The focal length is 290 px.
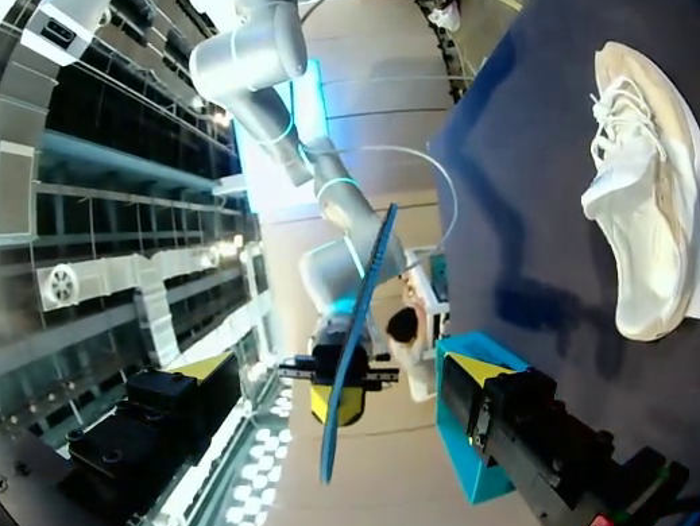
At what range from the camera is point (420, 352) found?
5.758 ft

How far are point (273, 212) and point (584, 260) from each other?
2.320 meters

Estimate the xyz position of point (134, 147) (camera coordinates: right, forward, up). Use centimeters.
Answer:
(-436.1, 419.4, 228.5)

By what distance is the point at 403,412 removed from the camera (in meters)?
2.336

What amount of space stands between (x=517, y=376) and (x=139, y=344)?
6155mm

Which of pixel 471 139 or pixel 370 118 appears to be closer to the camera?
pixel 471 139

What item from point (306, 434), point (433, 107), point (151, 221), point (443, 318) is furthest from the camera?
point (151, 221)

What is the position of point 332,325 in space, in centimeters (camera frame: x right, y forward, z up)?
(-2.5, 40.0, -9.0)

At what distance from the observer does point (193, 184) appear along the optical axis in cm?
585.2

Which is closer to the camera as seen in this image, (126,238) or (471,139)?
(471,139)

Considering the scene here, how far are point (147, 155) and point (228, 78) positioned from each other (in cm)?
623.9

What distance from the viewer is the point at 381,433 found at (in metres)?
2.174

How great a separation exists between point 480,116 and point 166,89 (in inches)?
277.05

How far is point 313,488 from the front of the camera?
5.260ft

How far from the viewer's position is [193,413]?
6.7 centimetres

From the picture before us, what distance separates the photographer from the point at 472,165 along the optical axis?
676mm

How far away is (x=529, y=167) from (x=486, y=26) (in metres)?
1.778

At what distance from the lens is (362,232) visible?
1.662ft

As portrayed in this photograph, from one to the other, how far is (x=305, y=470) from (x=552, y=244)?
228.5cm

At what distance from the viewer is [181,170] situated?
17.563 feet

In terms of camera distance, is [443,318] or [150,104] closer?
[443,318]

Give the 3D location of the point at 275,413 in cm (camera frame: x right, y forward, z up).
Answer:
(-181.7, 626.9, -378.5)

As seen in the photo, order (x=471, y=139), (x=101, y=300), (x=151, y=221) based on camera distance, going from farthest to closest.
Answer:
(x=151, y=221) → (x=101, y=300) → (x=471, y=139)
